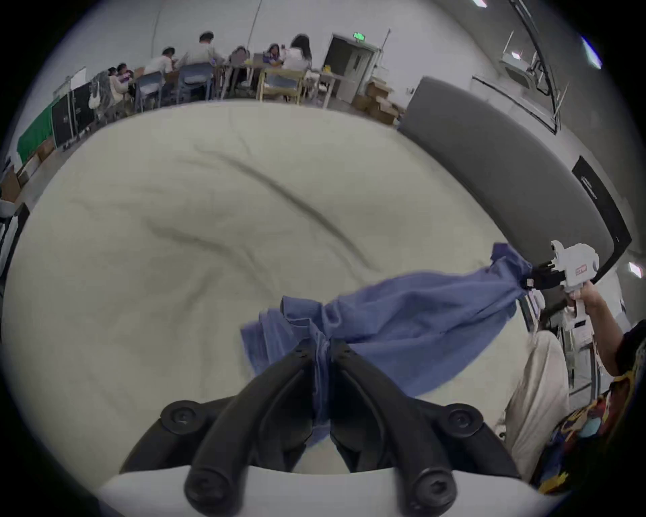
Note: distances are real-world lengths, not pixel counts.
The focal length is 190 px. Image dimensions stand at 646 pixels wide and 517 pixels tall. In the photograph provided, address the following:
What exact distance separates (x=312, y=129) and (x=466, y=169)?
81.5 cm

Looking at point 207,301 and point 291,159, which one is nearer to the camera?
point 207,301

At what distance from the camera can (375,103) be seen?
3.96m

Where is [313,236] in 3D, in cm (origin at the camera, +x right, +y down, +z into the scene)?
(-1.4, -3.4, 28.3)

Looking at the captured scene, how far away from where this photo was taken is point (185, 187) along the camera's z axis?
0.27 meters

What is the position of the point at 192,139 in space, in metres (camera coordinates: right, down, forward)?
(-0.355, -0.327, 0.372)

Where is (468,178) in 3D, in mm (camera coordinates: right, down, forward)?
(763, -427, 756)

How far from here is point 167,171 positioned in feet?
0.92

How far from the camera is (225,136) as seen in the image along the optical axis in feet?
1.34

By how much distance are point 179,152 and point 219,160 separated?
0.415 ft

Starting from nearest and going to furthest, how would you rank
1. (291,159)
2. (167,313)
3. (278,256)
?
(167,313), (278,256), (291,159)

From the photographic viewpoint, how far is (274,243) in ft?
0.84

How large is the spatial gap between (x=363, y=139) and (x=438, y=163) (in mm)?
561

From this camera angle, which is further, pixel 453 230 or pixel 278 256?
pixel 453 230

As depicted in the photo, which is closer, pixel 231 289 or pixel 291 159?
pixel 231 289

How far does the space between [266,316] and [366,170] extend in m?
0.46

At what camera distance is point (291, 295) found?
0.22 metres

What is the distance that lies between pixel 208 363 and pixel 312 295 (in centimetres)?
14.1

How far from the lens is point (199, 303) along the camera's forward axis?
18.0cm

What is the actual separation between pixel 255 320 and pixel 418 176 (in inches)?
27.32

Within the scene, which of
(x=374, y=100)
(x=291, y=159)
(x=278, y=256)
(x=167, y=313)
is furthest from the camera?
(x=374, y=100)

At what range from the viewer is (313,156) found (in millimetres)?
445

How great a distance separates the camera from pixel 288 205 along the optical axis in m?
0.31
